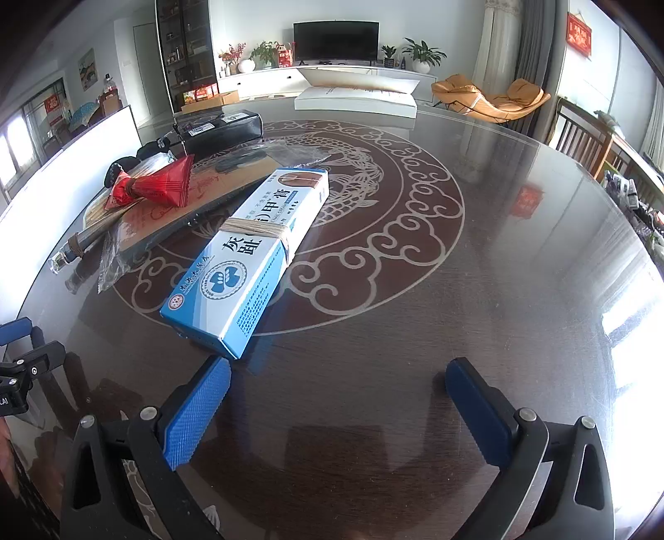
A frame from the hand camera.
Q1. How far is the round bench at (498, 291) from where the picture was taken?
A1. 14.4 cm.

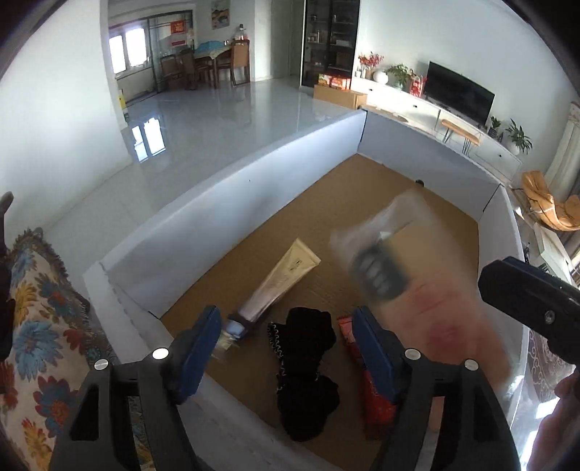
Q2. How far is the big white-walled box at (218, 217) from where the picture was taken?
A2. 20.6 cm.

